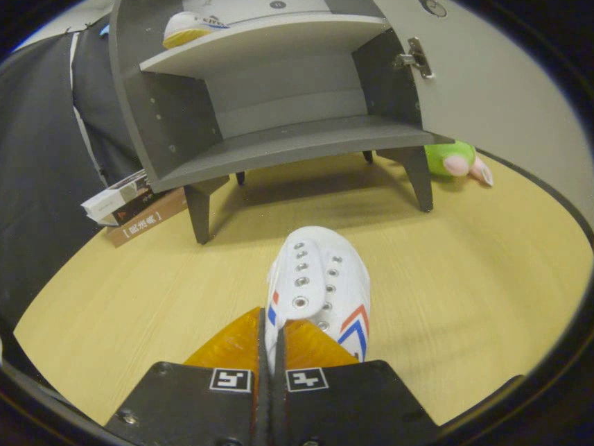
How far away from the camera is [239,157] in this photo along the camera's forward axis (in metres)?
0.228

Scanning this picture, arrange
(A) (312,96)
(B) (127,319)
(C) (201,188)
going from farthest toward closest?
(A) (312,96) → (C) (201,188) → (B) (127,319)

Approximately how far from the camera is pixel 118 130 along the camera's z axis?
565 mm

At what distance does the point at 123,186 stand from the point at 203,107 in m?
0.265

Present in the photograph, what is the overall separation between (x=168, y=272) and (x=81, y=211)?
2.408 feet

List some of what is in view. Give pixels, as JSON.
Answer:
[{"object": "grey shoe cabinet", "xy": [273, 144]}, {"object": "white shoe", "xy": [319, 284]}, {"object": "green plush toy", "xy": [452, 159]}, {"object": "pale wooden floor", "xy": [475, 300]}]

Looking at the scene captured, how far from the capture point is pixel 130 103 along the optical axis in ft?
0.566

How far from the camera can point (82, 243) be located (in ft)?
1.840

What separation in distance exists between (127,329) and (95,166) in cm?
87.8

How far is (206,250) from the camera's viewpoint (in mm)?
299

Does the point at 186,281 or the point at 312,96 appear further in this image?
the point at 312,96

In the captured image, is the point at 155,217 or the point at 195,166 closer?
the point at 195,166

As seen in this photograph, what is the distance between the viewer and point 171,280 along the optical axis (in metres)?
0.248

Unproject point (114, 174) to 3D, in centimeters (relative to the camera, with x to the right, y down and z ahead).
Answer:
(-73.6, -23.0, 66.5)

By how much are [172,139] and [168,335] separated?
11.69 inches

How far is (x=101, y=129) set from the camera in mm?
541

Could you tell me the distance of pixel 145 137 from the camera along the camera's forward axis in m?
0.210

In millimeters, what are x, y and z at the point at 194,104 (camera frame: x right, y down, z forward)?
(-182, -256, 327)
